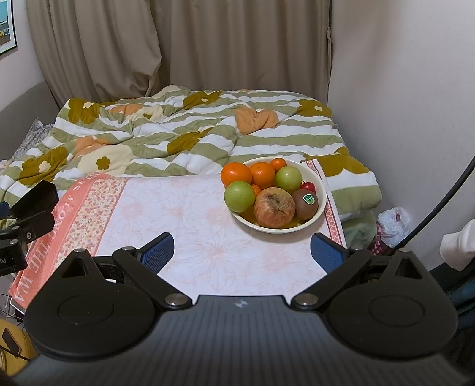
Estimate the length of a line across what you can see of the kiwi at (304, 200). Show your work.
Actual size ≈ 5.7 cm
Edges: (303, 189), (308, 219)
Apparent size = sqrt((308 - 303)^2 + (219 - 189)^2) = 30 px
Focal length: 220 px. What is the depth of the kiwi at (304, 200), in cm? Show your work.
Depth = focal length * actual size / apparent size = 220 * 5.7 / 30 = 41.8 cm
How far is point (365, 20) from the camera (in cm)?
70.1
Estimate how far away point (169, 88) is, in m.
1.342
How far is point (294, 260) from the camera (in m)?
0.354
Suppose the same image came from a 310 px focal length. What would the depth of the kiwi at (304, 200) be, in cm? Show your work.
Depth = focal length * actual size / apparent size = 310 * 5.7 / 30 = 58.9 cm
